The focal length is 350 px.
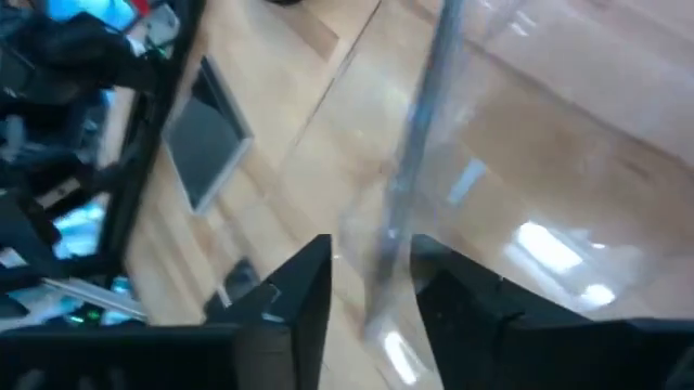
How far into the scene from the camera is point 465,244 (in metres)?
0.23

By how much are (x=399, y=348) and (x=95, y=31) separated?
0.43 meters

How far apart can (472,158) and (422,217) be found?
5.3 centimetres

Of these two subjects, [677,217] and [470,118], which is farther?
[470,118]

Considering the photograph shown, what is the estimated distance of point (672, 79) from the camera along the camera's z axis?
16.1 cm

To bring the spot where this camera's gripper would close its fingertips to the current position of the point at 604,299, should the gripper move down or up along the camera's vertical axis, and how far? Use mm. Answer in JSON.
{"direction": "down", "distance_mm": 36}

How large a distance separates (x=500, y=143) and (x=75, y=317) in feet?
2.75

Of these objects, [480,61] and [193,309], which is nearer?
[480,61]

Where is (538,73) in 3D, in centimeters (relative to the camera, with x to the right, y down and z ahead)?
(10.8, -6.8, 19.7)

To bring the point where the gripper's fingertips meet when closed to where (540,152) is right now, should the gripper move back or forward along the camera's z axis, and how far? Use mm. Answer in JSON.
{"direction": "forward", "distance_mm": 90}

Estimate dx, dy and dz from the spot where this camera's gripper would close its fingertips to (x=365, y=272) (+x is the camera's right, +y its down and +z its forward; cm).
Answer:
(0.6, 4.3, 17.5)

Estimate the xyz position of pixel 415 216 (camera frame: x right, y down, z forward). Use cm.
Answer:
(5.0, 1.5, 25.3)

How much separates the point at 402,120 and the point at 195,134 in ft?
0.95

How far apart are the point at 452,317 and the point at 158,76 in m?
0.47

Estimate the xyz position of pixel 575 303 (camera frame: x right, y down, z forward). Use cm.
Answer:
(12.5, 5.9, 19.1)

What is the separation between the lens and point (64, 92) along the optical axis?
0.35 meters

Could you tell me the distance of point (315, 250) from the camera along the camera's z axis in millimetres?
93

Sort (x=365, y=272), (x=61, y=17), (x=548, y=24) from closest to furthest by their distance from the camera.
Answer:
(x=548, y=24), (x=365, y=272), (x=61, y=17)

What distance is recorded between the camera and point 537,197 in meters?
0.20

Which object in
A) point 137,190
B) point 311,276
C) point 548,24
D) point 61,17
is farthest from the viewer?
point 137,190

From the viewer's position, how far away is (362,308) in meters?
0.29

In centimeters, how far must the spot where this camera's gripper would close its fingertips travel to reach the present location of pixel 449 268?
3.1

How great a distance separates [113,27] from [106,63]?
1.70 inches

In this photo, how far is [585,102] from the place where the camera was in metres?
0.18

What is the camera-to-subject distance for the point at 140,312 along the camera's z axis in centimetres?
58.2

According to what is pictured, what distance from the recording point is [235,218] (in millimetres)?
395

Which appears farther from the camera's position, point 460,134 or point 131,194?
point 131,194
